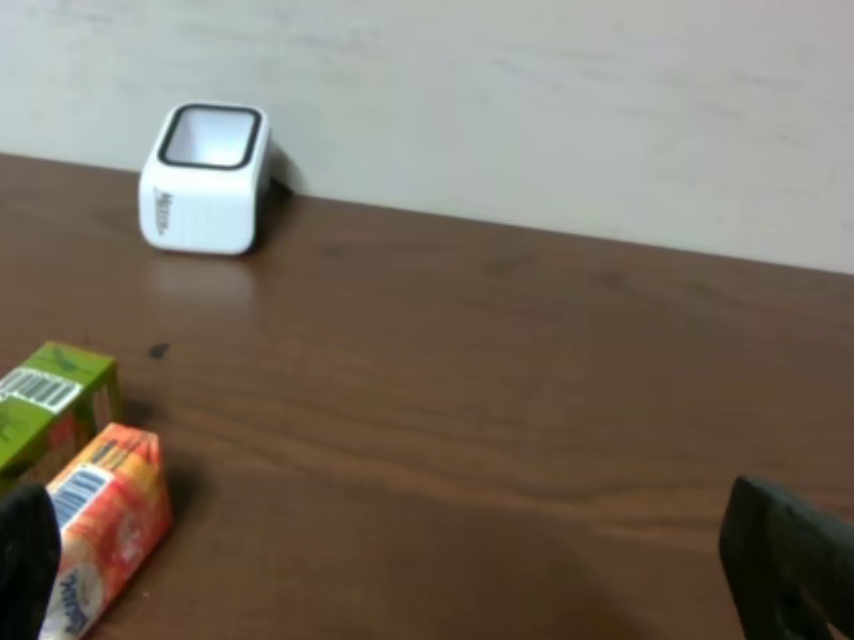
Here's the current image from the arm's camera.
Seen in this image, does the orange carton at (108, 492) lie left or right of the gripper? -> left
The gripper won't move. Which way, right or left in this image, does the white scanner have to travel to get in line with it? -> right
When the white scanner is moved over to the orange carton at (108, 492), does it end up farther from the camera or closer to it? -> closer
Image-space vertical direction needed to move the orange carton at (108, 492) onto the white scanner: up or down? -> up
